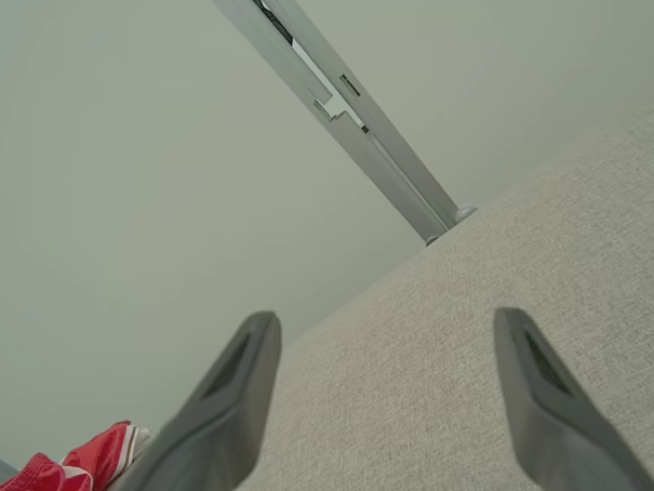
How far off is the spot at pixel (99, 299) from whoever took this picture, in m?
Close to 0.913 meters.
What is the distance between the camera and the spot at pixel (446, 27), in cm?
The camera is 69.9 centimeters from the spot at pixel (446, 27).
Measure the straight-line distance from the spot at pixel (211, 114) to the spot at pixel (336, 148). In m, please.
~0.179 meters
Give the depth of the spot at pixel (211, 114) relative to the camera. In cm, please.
The spot at pixel (211, 114) sits about 76.9 centimeters away.
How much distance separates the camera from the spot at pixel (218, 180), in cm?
The spot at pixel (218, 180) sits about 80.8 centimeters away.
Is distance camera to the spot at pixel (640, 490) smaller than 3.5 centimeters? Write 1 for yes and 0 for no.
0
